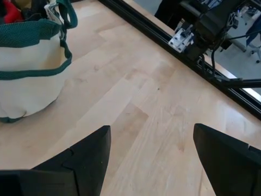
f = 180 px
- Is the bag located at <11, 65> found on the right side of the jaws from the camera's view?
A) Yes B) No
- B
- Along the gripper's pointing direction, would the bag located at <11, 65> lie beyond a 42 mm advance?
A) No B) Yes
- B
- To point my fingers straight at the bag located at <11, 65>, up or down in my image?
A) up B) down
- A
